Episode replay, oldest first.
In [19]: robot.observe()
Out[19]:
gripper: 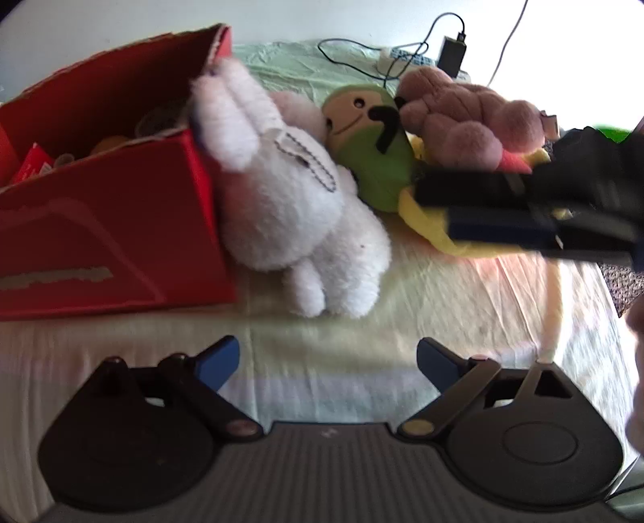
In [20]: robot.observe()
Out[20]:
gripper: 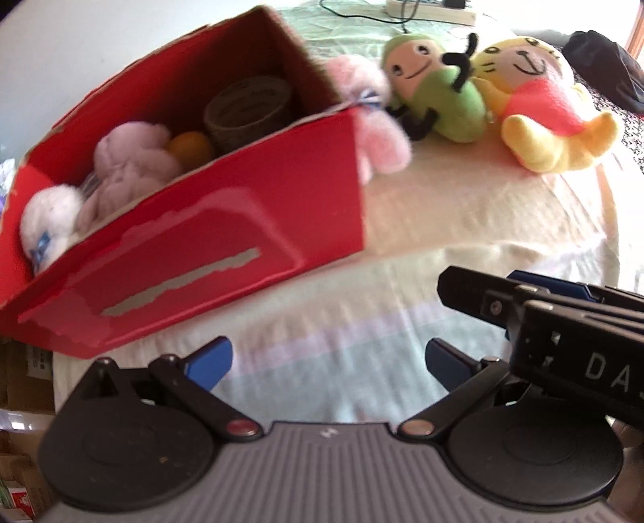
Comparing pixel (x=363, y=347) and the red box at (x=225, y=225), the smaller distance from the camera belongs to the red box at (x=225, y=225).
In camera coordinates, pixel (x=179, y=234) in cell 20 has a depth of 0.126 meters.
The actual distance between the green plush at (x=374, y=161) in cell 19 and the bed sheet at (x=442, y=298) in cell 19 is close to 0.110 meters.
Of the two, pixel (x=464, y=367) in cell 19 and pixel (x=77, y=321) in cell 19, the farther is pixel (x=77, y=321) in cell 19.
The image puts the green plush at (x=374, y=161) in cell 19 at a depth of 0.209 meters.
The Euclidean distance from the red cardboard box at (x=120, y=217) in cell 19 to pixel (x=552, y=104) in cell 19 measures 1.028 meters.
